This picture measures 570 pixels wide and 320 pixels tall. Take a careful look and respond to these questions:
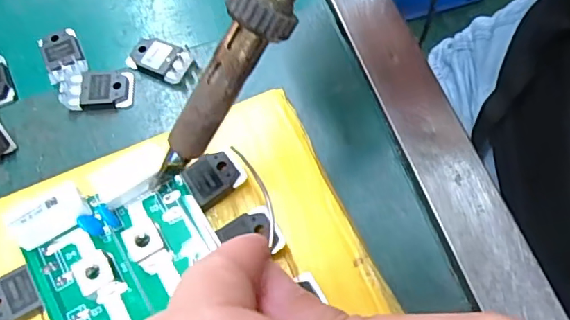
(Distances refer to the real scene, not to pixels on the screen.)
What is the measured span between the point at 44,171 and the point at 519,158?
0.881 feet

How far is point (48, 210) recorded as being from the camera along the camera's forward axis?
0.508 feet

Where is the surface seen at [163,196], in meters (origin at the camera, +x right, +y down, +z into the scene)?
(-0.039, 0.012, 0.166)

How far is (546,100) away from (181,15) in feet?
0.691

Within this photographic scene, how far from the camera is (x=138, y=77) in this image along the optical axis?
0.212 metres

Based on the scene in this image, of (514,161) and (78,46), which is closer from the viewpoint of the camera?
(78,46)

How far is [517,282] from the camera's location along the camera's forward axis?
0.168 metres

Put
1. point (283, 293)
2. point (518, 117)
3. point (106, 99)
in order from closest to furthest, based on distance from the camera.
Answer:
point (283, 293) < point (106, 99) < point (518, 117)

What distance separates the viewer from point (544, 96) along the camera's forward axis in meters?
0.296

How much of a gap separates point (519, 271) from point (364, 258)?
53 millimetres

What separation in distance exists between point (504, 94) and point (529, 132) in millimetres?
30

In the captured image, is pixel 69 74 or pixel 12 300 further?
pixel 69 74

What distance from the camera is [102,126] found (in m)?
0.204

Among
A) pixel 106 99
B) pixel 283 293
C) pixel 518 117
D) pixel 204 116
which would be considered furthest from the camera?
pixel 518 117

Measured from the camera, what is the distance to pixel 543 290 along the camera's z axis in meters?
0.165

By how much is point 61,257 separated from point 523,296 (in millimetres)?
147

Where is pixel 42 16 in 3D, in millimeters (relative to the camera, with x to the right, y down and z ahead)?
(-108, -64, 229)

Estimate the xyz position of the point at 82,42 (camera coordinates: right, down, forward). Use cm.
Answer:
(-8.8, -5.1, 22.2)

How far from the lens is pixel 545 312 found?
6.32 inches

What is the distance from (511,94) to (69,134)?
25.7 centimetres

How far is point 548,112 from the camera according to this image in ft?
0.971

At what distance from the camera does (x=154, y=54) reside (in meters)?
0.212

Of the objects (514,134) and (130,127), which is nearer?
(130,127)
